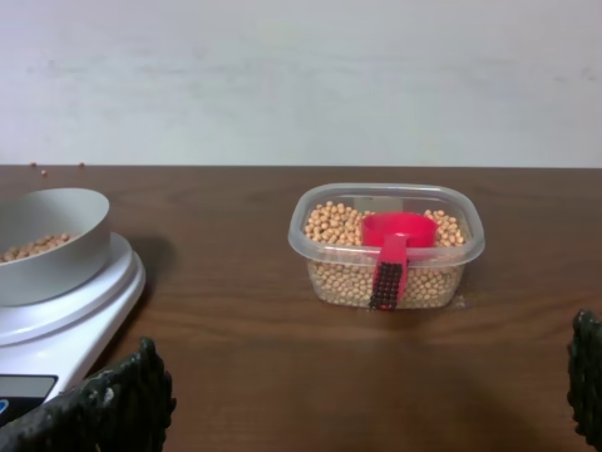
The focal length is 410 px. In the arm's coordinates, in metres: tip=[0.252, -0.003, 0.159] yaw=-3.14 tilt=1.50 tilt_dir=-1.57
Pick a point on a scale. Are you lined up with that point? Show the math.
Scale: pixel (30, 345)
Spot straight below the gripper: below the image
Gap right in the image ≈ -0.231 m
Gap up in the image ≈ 0.142 m
Image right, in the arm's axes = (cos(yaw), sin(yaw)) = (cos(-3.14), sin(-3.14)) = (-1.000, -0.002)
Image up, in the arm's axes = (-sin(yaw), cos(yaw)) = (0.002, -1.000)
Move = gap right × image right + gap up × image up = -0.231 × (-1.000, -0.002) + 0.142 × (0.002, -1.000) = (0.231, -0.142) m
New position = tip + move = (0.252, -0.003) + (0.231, -0.142) = (0.483, -0.145) m
Distance to move = √(0.231² + (-0.142)²) = 0.271 m
Lined up (within 0.02 m)? 0.271 ≥ 0.02, so no
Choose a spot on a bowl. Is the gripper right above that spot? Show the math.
Bowl: pixel (59, 211)
Spot straight below the gripper: below the image
Gap right in the image ≈ -0.269 m
Gap up in the image ≈ 0.257 m
Image right, in the arm's axes = (cos(yaw), sin(yaw)) = (cos(-3.14), sin(-3.14)) = (-1.000, -0.002)
Image up, in the arm's axes = (-sin(yaw), cos(yaw)) = (0.002, -1.000)
Move = gap right × image right + gap up × image up = -0.269 × (-1.000, -0.002) + 0.257 × (0.002, -1.000) = (0.270, -0.256) m
New position = tip + move = (0.252, -0.003) + (0.270, -0.256) = (0.522, -0.259) m
Distance to move = √(0.270² + (-0.256)²) = 0.372 m
Lined up (within 0.02 m)? 0.372 ≥ 0.02, so no
